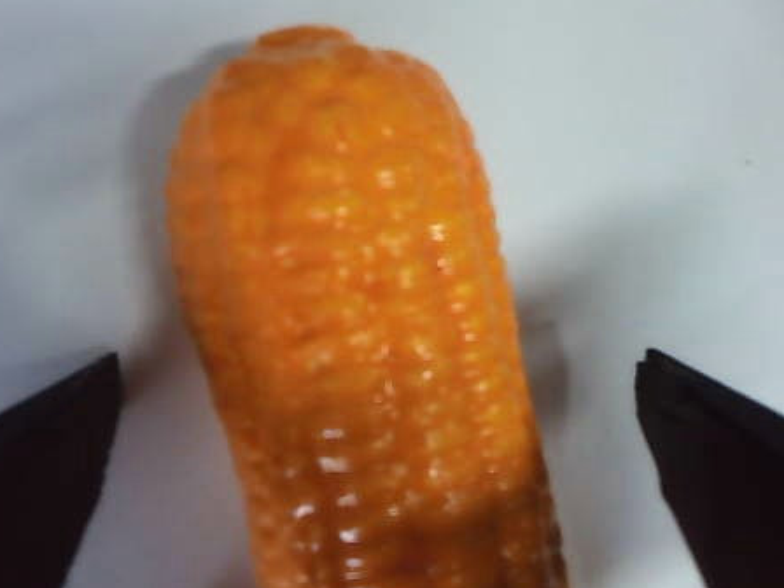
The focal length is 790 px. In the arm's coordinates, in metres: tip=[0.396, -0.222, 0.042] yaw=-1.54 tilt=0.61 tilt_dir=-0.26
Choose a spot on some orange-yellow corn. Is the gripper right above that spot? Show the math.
Orange-yellow corn: pixel (368, 378)
Going straight down, the gripper lands at: (380, 380)
Gap right in the image ≈ -0.007 m
Gap up in the image ≈ -0.001 m
Image right, in the arm's axes = (cos(yaw), sin(yaw)) = (cos(-1.54), sin(-1.54)) = (0.031, -1.000)
Image up, in the arm's axes = (-sin(yaw), cos(yaw)) = (1.000, 0.031)
Move = gap right × image right + gap up × image up = -0.007 × (0.031, -1.000) + (-0.001) × (1.000, 0.031) = (-0.001, 0.007) m
Target = tip + move = (0.396, -0.222) + (-0.001, 0.007) = (0.395, -0.215) m
Distance to move = √((-0.001)² + 0.007²) = 0.007 m
Lined up (within 0.02 m)? 0.007 < 0.02, so yes
